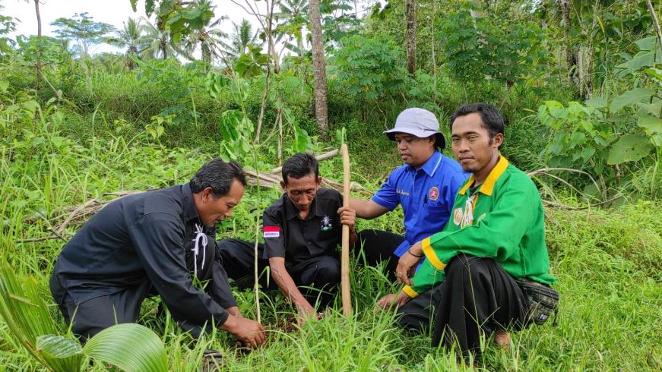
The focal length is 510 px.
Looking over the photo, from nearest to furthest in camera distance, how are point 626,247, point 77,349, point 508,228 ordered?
point 77,349 → point 508,228 → point 626,247

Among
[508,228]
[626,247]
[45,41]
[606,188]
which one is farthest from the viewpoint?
[45,41]

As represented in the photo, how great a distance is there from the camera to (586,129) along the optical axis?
529cm

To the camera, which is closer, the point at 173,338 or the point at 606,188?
the point at 173,338

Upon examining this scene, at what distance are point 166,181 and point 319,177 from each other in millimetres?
1708

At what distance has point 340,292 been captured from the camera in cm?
347

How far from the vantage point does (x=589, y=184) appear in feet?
19.2

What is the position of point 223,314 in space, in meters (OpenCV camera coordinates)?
(-0.58, 0.69, 2.70)

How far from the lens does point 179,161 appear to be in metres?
4.73

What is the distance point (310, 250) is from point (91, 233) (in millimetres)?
1434

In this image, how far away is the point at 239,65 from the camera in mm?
4016

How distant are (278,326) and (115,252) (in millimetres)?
1076

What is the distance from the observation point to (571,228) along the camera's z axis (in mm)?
4452

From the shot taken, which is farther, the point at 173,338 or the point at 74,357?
the point at 173,338

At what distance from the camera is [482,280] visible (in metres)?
2.44

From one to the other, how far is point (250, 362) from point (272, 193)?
1.93 m

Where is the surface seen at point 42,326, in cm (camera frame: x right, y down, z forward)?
(-63, 31, 109)

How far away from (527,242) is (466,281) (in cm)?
44

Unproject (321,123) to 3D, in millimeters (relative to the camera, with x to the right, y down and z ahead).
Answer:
(-128, -863, 6993)

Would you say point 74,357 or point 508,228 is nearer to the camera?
point 74,357

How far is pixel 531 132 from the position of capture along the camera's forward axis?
7079 millimetres

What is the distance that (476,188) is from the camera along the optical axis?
2.75 metres

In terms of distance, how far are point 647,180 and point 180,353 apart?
5.08m
